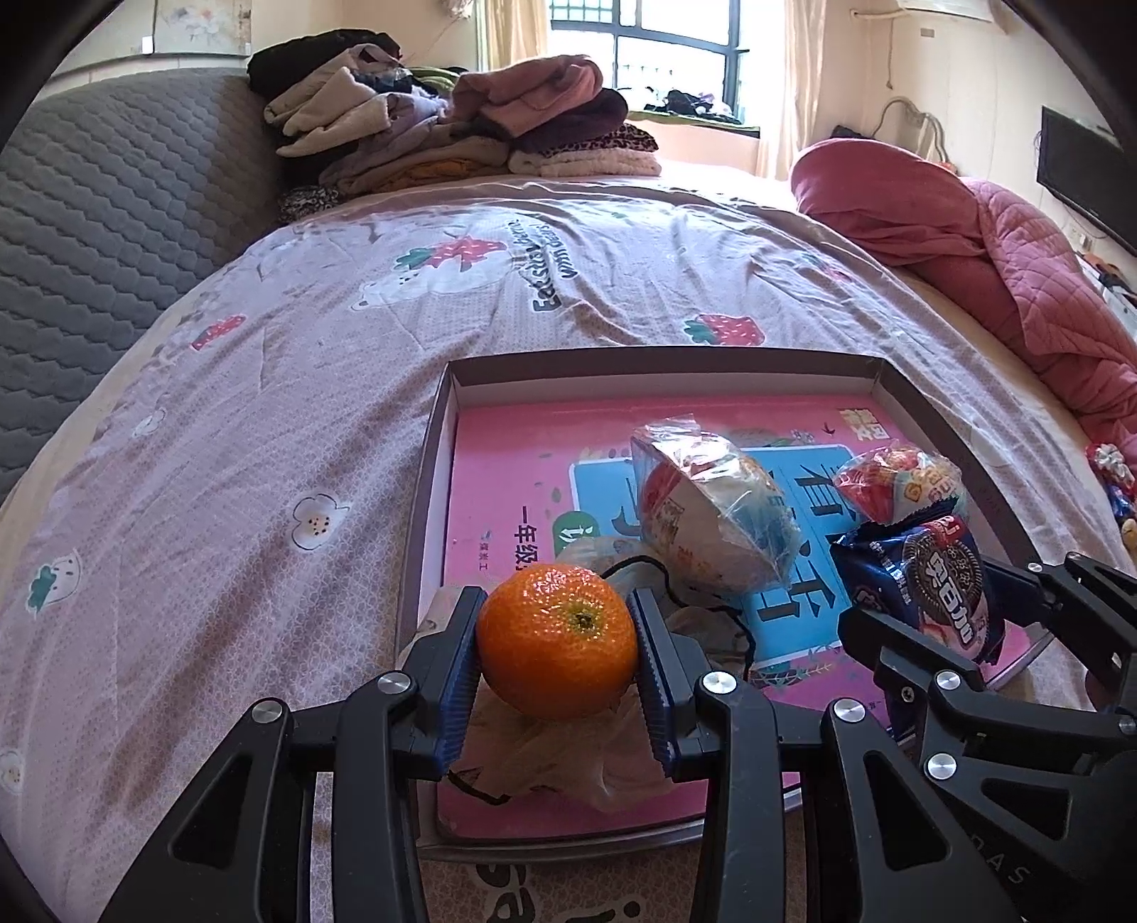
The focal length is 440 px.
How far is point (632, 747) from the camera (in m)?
0.095
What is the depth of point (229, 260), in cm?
63.0
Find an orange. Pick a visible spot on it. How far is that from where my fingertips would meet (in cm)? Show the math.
Where the fingertips would meet: at (561, 601), depth ≈ 13.1 cm
Orange: at (558, 652), depth ≈ 8.9 cm
Ahead = object depth - fingertip depth = 8.9 - 13.1 = -4.2 cm
Right of the fingertips ≈ 0.0 cm
Down from the fingertips ≈ 0.0 cm
Distance = sqrt(ahead^2 + right^2 + down^2) = sqrt((-4.2)^2 + 0.0^2 + 0.0^2) = 4.2 cm
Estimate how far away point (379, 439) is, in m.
0.221
